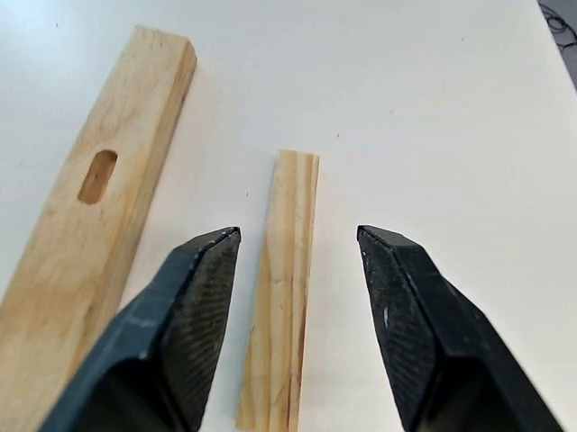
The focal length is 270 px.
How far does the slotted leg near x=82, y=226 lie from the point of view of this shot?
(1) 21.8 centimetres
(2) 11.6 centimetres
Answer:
(2) 11.6 centimetres
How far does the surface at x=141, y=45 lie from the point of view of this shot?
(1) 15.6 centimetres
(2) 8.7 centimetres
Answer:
(1) 15.6 centimetres
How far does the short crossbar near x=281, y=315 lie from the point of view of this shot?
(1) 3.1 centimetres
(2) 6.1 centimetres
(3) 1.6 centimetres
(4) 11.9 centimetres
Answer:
(4) 11.9 centimetres
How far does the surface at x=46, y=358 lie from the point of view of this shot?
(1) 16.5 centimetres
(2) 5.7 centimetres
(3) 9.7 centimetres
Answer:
(3) 9.7 centimetres
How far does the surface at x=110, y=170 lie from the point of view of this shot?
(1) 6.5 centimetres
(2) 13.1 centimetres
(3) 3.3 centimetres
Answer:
(2) 13.1 centimetres
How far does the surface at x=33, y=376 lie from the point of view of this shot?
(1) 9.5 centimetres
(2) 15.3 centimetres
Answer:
(1) 9.5 centimetres
